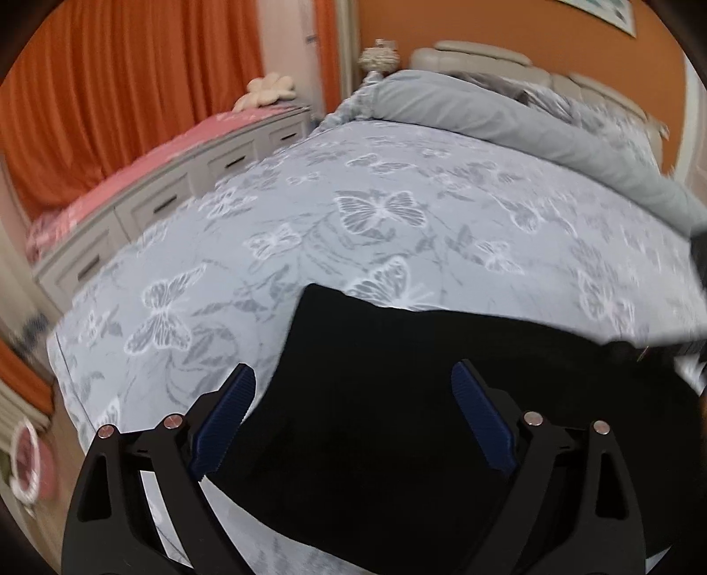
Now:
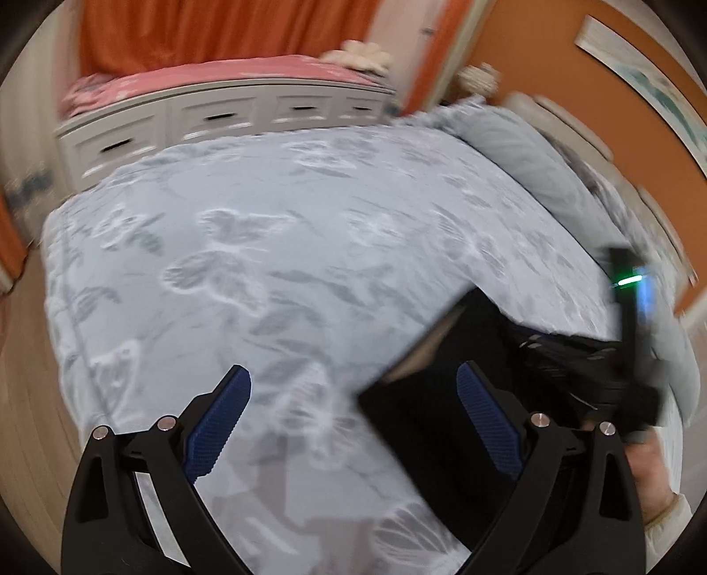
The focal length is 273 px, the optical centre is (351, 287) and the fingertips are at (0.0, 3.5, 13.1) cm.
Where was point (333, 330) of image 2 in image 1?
[242, 338]
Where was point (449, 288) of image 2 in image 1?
[351, 259]
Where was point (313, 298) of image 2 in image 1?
[225, 320]
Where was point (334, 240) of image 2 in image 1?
[238, 267]
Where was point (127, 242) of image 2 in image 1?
[100, 335]
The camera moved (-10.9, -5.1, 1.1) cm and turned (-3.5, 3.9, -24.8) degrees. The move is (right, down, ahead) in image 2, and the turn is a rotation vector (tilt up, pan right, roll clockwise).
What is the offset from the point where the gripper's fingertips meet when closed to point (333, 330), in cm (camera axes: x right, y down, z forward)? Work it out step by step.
Same point in image 1: (242, 338)
Lens distortion: too large to triangulate
Depth ~ 21.6 cm
Right of the camera = (x - centre x) * depth / focal length = (333 - 351) * 21.6 / 273 = -1.4 cm
Down from the camera = (y - centre y) * depth / focal length = (330 - 287) * 21.6 / 273 = 3.4 cm
From the fingertips = (right, down, depth) - fingertips = (-1.4, 3.4, 21.6) - (0.0, 3.5, 13.1) = (-1.4, -0.1, 8.5) cm
Is that point where the fingertips would close? no
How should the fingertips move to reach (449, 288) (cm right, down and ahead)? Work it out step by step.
Same point in image 1: (351, 259)
Lens distortion: small
Corrected for the turn = (351, 259) rotated by (3.5, -3.9, 24.8) degrees = (348, 241)
Parallax in x = 348 - 449 = -101 px
Pixels from centre = 348 - 351 = -3 px
Depth = (focal length * move right - pixels from centre * move ahead) / parallax = (273 * (-10.9) - (-3) * 1.1) / (-101) = (-2975.7 - (-3.3)) / (-101) = -2972.4 / (-101) = 29.4 cm
Right of the camera ~ 11.0 cm
Down from the camera ~ 0.1 cm
From the fingertips = (right, down, depth) - fingertips = (11.0, 0.1, 29.4) - (0.0, 3.5, 13.1) = (11.0, -3.4, 16.3) cm
Is that point where the fingertips would close? no
